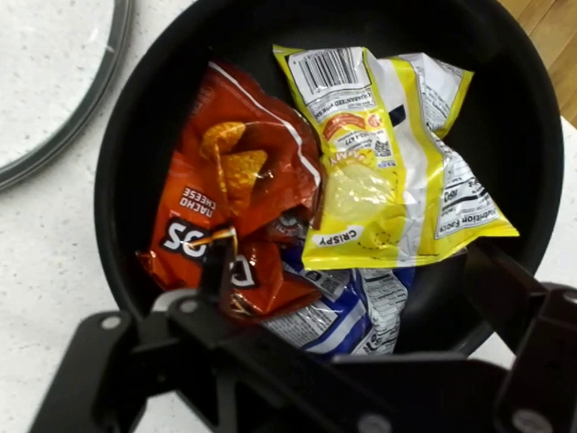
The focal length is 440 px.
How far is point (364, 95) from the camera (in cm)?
24.0
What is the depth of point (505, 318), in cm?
13.6
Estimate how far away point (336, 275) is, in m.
0.273
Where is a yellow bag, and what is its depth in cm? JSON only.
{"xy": [409, 206], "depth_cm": 21.6}
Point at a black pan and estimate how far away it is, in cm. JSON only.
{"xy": [505, 137], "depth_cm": 29.0}
